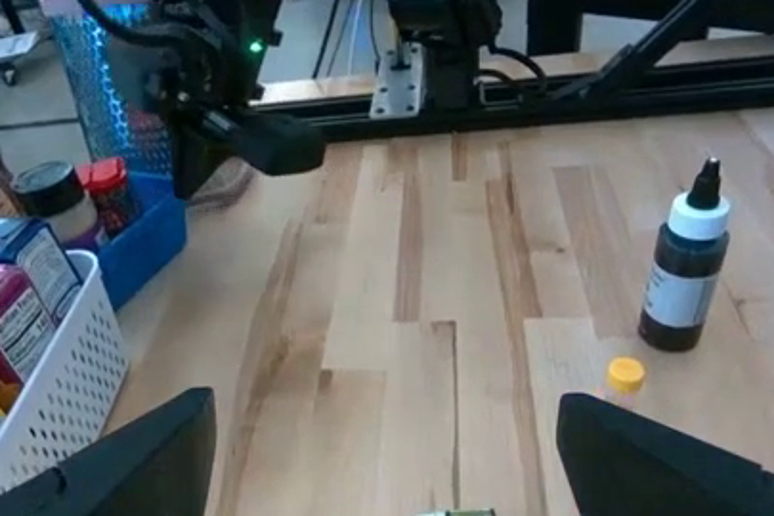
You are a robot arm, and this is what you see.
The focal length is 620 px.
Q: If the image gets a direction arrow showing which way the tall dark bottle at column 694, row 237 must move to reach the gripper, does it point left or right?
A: Left.
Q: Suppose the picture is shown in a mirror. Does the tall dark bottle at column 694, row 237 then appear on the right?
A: No.
